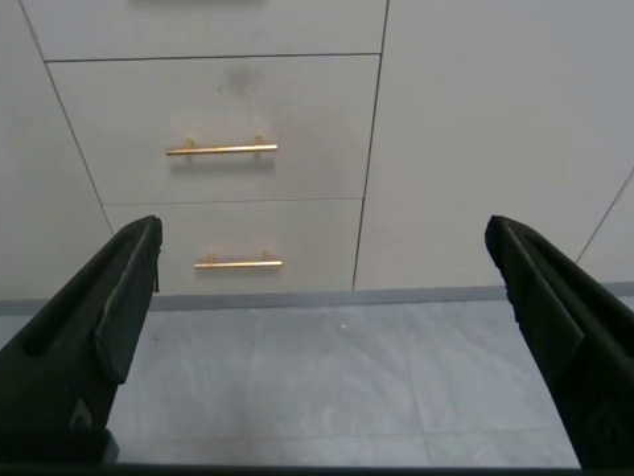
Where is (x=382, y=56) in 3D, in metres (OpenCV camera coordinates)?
(0.086, -0.241, 0.577)

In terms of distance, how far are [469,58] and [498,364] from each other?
1.855ft

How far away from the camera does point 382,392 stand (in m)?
0.809

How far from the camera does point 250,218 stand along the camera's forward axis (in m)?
0.764

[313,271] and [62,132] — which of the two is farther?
[313,271]

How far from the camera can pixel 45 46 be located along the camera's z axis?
1.707 feet

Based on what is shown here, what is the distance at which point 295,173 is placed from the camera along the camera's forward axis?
2.297 ft

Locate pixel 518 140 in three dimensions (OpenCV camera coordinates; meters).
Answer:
(0.319, -0.154, 0.698)

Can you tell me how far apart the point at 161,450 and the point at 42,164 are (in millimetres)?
520

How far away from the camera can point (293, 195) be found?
2.403 feet

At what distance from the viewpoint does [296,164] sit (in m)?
0.688

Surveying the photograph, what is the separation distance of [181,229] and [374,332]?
43.2cm

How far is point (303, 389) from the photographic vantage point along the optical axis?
81.2 centimetres

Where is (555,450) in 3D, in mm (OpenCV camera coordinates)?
(408, 364, 758)

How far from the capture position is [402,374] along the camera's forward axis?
83.0 cm

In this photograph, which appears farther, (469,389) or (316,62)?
(469,389)

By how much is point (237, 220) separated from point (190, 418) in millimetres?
373

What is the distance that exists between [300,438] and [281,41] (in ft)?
2.103

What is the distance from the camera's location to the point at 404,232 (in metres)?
0.825

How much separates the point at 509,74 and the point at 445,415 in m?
0.574

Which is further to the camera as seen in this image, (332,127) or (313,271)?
(313,271)
